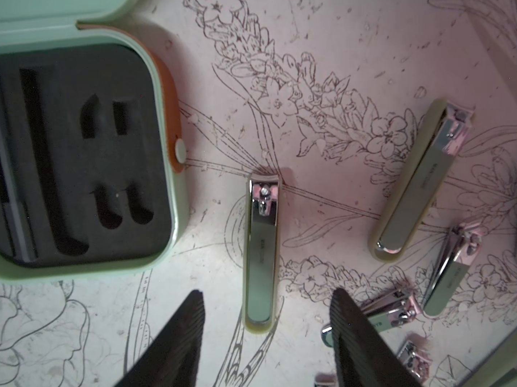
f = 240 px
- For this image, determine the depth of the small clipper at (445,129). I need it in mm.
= 118
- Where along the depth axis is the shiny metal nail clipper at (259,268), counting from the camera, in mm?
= 133
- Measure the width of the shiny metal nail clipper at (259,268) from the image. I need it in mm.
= 18
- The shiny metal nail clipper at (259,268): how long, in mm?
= 86
